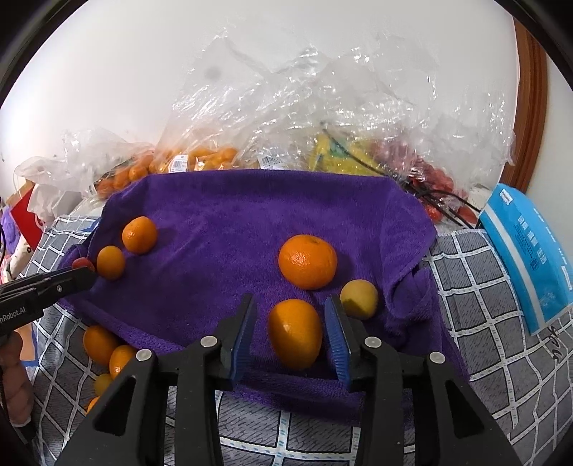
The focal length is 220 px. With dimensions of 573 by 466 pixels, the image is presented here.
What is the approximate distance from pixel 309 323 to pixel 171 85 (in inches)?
17.90

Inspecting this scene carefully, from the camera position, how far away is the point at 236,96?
0.888 ft

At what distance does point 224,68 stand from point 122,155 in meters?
0.23

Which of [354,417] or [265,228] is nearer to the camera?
[354,417]

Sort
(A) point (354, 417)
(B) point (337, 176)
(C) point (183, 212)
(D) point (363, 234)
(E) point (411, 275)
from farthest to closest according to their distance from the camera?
(C) point (183, 212) > (B) point (337, 176) > (D) point (363, 234) > (E) point (411, 275) > (A) point (354, 417)

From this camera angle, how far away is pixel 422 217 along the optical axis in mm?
182

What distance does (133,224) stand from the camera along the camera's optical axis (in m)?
0.18

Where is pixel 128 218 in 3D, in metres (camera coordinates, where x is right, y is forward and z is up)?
(-0.209, 0.228, 0.033)

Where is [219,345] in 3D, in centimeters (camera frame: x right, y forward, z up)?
(-2.7, 7.4, -3.8)

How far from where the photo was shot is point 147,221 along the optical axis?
0.19 meters

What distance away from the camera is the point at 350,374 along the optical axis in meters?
0.07

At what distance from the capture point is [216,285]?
16.8 cm

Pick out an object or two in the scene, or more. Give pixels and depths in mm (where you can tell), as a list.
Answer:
- towel [221,222]: 226 mm
- small yellow fruit [359,299]: 131 mm
- round mandarin [308,261]: 146 mm
- grey checked cover [476,322]
- blue packet [530,251]

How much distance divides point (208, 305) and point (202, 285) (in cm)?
2.2

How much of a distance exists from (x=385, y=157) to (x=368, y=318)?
186 mm

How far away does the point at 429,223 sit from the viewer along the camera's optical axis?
180mm

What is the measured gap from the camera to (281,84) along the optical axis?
25.6 centimetres

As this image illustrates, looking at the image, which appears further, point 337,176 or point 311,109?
point 311,109
